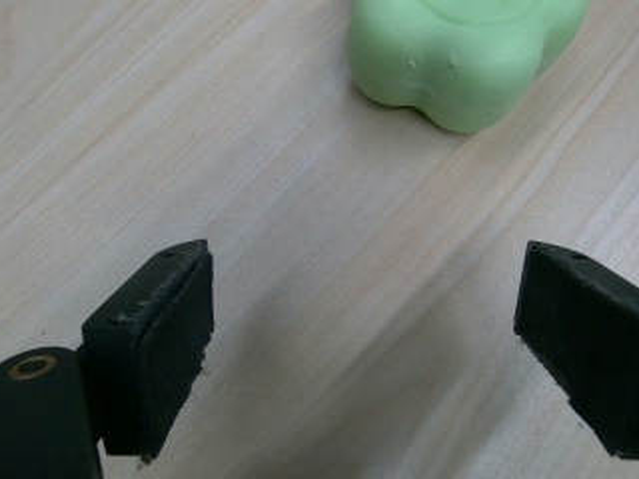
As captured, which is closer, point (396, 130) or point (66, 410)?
point (66, 410)

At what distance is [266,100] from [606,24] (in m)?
0.119

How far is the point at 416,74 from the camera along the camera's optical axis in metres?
0.115

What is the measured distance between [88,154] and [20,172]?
0.070 ft

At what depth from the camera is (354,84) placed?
142 millimetres

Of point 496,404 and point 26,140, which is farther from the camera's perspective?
point 26,140

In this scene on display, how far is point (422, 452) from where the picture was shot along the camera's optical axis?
0.115 metres

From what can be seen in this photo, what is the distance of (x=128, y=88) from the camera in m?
0.143

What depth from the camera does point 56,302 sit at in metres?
0.126

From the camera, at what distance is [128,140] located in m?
0.138

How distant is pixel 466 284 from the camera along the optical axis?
0.125 meters

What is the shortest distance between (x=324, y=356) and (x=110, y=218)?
76mm

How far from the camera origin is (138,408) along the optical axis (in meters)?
0.066

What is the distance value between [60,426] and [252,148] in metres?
0.099

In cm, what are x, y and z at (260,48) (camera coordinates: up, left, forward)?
(6.4, 2.0, 14.6)

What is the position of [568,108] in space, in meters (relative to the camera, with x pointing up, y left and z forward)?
(0.042, -0.081, 0.138)

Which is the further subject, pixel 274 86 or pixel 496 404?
pixel 274 86
